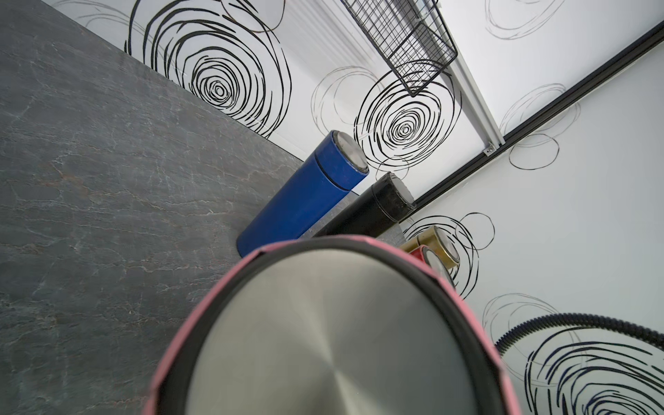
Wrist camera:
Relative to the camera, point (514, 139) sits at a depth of 75.5 centimeters.
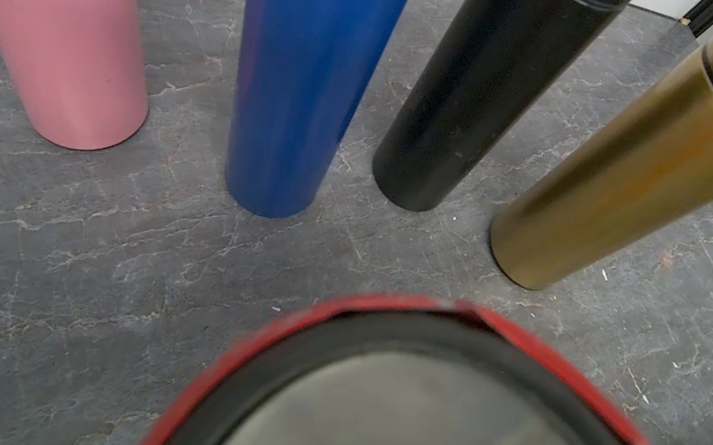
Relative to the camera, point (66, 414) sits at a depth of 23.6 centimeters.
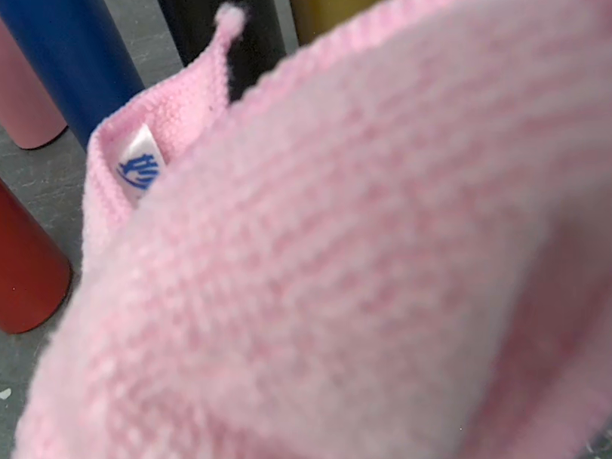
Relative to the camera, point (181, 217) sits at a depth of 5.0 centimeters.
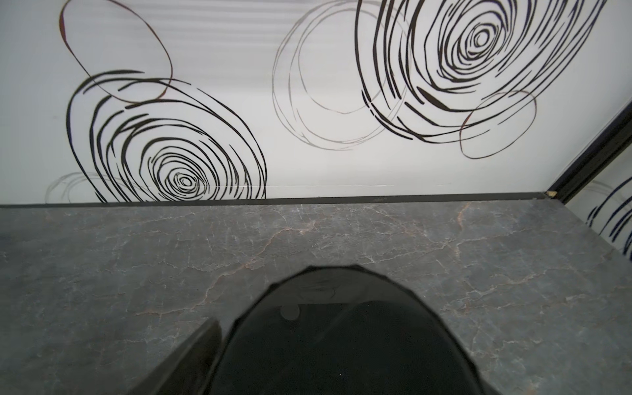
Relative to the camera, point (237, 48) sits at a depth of 29.3 centimeters.
